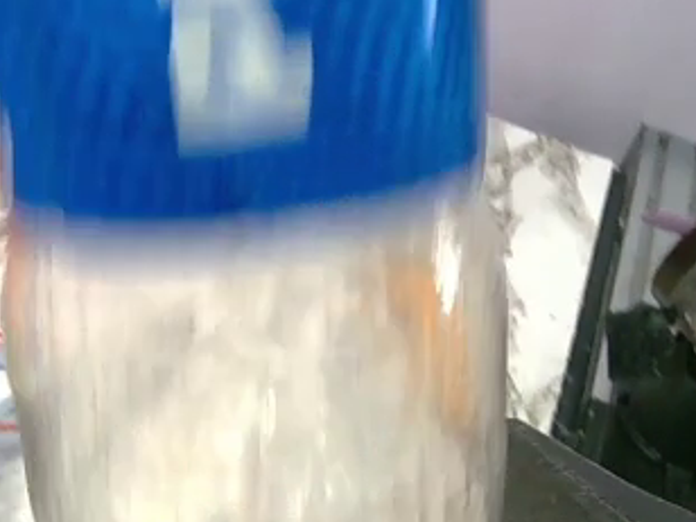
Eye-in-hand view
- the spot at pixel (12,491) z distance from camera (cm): 36
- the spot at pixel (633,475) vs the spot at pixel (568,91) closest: spot at pixel (633,475)
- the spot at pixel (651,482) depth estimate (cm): 46
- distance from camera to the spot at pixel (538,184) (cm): 65
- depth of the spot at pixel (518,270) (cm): 57
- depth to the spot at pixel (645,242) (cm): 62
